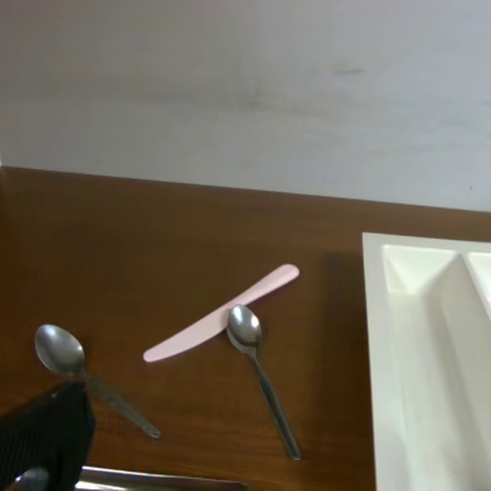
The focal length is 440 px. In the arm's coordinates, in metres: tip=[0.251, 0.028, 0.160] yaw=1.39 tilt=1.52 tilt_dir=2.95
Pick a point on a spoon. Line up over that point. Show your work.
Spoon: pixel (243, 325)
Where the gripper would land: below the picture
Error right in the picture ≈ -0.039 m
Error up in the picture ≈ 0.208 m
Picture right, in the arm's axes = (cos(yaw), sin(yaw)) = (cos(1.39), sin(1.39)) = (0.180, 0.984)
Picture up, in the arm's axes = (-sin(yaw), cos(yaw)) = (-0.984, 0.180)
Move = error right × picture right + error up × picture up = -0.039 × (0.180, 0.984) + 0.208 × (-0.984, 0.180) = (-0.212, -0.001) m
New position = tip + move = (0.251, 0.028) + (-0.212, -0.001) = (0.039, 0.027) m
Distance to move = √((-0.212)² + (-0.001)²) = 0.212 m
Lined up before the move (within 0.02 m)? 0.212 ≥ 0.02, so no
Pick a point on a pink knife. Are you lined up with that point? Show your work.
Pink knife: pixel (201, 332)
Where the gripper would land: below the picture
Error right in the picture ≈ -0.075 m
Error up in the picture ≈ 0.217 m
Picture right, in the arm's axes = (cos(yaw), sin(yaw)) = (cos(1.39), sin(1.39)) = (0.180, 0.984)
Picture up, in the arm's axes = (-sin(yaw), cos(yaw)) = (-0.984, 0.180)
Move = error right × picture right + error up × picture up = -0.075 × (0.180, 0.984) + 0.217 × (-0.984, 0.180) = (-0.227, -0.035) m
New position = tip + move = (0.251, 0.028) + (-0.227, -0.035) = (0.024, -0.007) m
Distance to move = √((-0.227)² + (-0.035)²) = 0.230 m
Lined up (within 0.02 m)? 0.230 ≥ 0.02, so no
